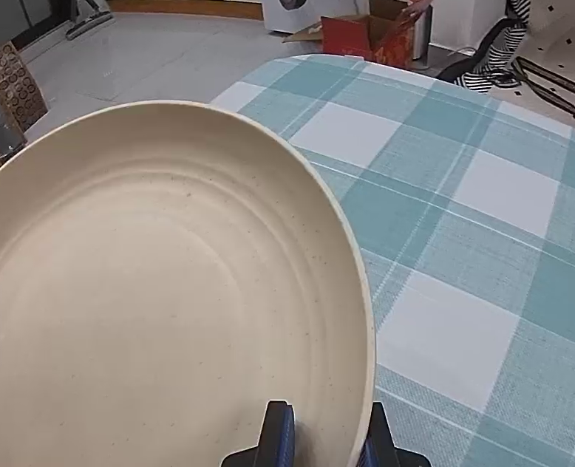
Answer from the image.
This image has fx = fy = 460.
Is the camera closer to the surface at (310, 454) than to the table at (560, 268)?

Yes

Work out how far the surface at (534, 298) is from the camera's viewpoint. In millimetres, please.

263mm

So how far away from us is the surface at (213, 93) in this picture? In millimetres, please.

1373mm

